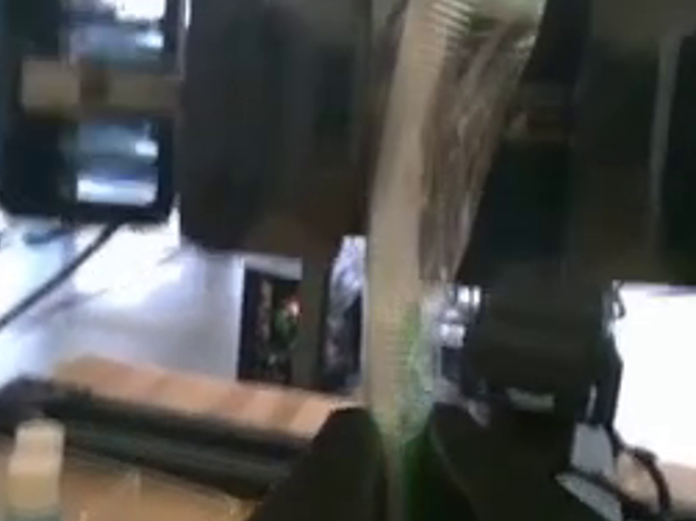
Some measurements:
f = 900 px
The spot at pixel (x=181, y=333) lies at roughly 3.190 m from the camera.
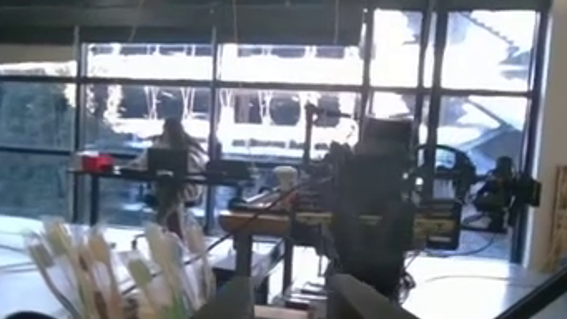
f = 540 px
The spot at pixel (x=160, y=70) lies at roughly 4.807 m from the camera.
